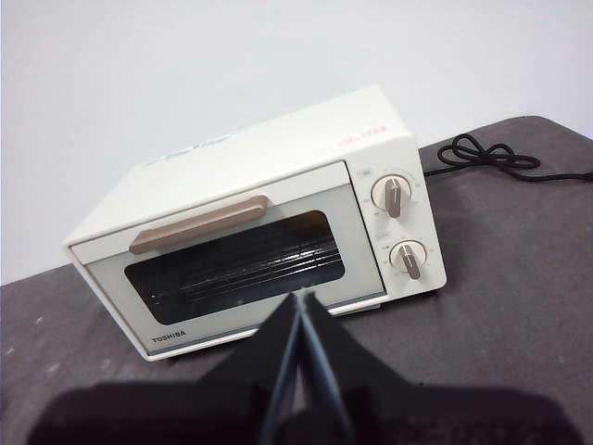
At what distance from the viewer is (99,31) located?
2.328ft

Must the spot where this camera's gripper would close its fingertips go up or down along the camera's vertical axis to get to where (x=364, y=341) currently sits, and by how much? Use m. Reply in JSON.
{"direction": "down", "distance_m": 0.104}

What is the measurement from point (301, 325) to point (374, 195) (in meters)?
0.296

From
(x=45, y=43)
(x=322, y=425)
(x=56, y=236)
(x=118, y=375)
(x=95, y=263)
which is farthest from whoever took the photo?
(x=56, y=236)

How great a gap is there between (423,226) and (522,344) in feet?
0.455

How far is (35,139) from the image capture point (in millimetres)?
788

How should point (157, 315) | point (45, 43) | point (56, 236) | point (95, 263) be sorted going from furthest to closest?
point (56, 236) → point (45, 43) → point (157, 315) → point (95, 263)

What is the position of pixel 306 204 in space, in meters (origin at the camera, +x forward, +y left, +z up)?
(0.403, -0.002, 0.016)

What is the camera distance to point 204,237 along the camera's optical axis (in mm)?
418

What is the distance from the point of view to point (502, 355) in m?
0.385

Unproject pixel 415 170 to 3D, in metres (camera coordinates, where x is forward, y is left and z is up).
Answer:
(0.383, -0.102, 0.047)

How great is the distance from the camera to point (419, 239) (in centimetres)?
41.7

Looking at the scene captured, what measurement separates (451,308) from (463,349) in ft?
0.190

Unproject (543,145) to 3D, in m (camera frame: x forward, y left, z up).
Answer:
(0.694, -0.396, 0.126)

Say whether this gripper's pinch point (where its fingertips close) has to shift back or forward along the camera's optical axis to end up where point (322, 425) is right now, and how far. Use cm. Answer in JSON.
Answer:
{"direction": "back", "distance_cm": 4.1}

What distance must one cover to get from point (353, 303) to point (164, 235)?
213mm

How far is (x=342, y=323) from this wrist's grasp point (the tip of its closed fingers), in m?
0.368

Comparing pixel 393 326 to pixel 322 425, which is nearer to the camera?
pixel 322 425

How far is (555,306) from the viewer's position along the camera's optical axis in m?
0.412

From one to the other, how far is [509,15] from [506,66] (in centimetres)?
8.7

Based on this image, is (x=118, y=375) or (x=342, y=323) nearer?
(x=342, y=323)

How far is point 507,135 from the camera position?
76.5 centimetres

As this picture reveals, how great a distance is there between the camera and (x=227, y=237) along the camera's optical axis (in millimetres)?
421

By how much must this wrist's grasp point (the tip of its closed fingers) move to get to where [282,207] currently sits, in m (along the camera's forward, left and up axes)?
(0.270, 0.021, 0.039)

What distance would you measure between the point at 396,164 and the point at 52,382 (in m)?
0.532

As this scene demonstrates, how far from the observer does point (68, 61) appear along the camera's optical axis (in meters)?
0.729

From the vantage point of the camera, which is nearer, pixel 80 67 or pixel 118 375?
pixel 118 375
